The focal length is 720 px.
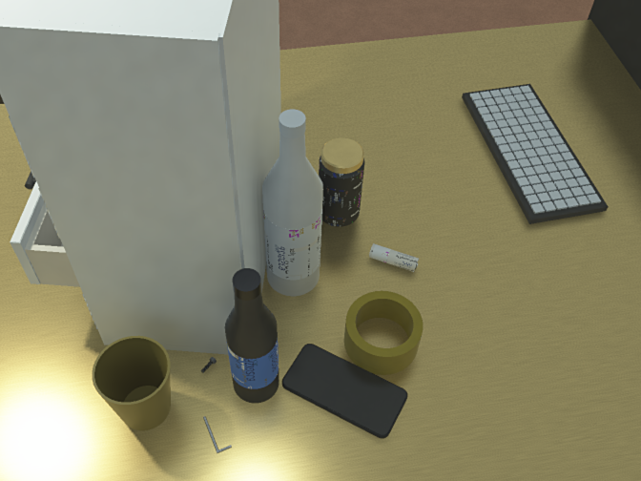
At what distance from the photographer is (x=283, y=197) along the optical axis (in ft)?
2.847

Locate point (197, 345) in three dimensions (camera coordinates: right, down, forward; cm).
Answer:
(-16.1, 13.7, 94.6)

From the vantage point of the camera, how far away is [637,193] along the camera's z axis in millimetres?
1162

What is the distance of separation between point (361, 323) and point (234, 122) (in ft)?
1.400

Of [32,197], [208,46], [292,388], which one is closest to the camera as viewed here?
[208,46]

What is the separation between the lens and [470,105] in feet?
4.142

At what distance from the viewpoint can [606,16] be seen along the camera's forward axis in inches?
55.09

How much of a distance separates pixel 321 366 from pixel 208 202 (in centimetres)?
32.3

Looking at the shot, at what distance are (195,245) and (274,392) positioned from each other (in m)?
0.250

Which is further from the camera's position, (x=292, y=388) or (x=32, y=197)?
(x=292, y=388)

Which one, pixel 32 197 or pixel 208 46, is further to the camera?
pixel 32 197

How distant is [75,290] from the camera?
40.04 inches

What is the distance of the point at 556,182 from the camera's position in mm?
1148

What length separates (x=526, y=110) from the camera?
1.253 metres

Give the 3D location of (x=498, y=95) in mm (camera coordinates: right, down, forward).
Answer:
(314, -255, 1275)

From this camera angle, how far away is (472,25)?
262.5 centimetres

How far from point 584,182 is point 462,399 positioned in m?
0.439

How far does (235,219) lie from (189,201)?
0.050 meters

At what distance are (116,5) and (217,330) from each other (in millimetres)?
447

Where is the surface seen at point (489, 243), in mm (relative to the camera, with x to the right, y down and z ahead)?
(256, 5, 1089)

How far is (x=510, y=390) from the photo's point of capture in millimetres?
939

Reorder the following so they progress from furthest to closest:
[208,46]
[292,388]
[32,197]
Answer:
1. [292,388]
2. [32,197]
3. [208,46]
